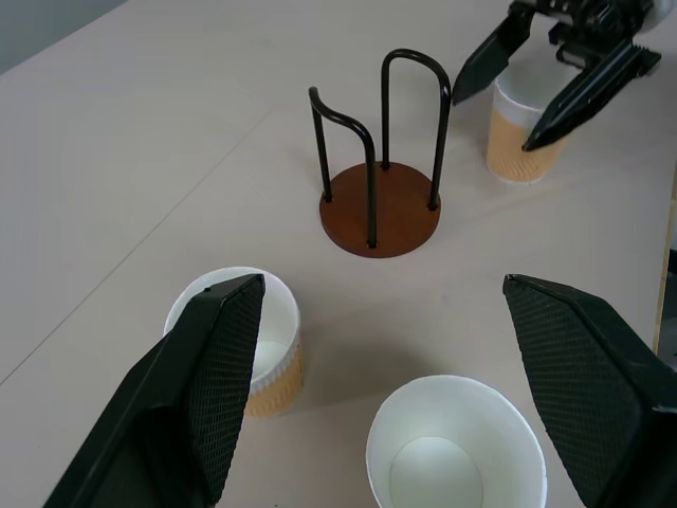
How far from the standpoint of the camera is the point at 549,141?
0.804 ft

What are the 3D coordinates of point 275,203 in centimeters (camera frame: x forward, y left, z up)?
(38.8, 5.8, 4.9)

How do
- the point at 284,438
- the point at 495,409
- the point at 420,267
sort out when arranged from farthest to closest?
the point at 420,267 → the point at 284,438 → the point at 495,409

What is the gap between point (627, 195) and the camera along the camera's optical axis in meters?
0.350

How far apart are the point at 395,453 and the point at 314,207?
21.6 cm

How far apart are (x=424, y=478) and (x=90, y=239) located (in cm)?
35.1

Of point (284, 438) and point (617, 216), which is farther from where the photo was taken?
point (617, 216)

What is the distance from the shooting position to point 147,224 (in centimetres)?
39.1

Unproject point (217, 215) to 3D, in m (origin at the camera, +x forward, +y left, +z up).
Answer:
(0.389, 0.113, 0.038)

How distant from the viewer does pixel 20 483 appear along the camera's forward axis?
0.910 feet

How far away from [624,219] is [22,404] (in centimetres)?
49.1

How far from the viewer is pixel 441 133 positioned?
1.000 ft

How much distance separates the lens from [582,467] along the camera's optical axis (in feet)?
0.235

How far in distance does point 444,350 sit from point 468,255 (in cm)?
8.4

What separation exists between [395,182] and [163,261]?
21.8 cm

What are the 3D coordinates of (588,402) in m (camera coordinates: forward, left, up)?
(0.069, -0.042, -0.025)

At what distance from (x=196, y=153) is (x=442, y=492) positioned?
0.380m

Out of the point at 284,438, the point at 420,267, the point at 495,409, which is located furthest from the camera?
the point at 420,267

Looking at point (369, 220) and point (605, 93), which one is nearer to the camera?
point (605, 93)

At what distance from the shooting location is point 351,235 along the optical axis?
0.350 metres

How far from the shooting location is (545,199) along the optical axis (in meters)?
0.356

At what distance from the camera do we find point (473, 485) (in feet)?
0.787

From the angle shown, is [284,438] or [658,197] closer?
[284,438]
